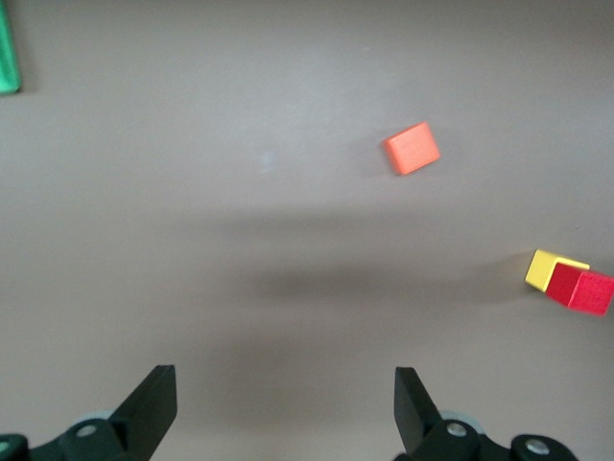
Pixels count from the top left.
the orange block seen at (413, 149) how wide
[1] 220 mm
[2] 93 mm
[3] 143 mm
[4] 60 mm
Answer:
4
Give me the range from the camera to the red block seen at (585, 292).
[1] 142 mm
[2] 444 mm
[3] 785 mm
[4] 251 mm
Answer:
2
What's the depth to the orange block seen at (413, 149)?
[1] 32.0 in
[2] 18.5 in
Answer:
2
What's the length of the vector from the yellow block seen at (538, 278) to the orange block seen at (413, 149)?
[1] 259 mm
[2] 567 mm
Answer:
1
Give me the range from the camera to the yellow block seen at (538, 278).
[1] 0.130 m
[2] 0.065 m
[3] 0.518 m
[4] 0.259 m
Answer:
3
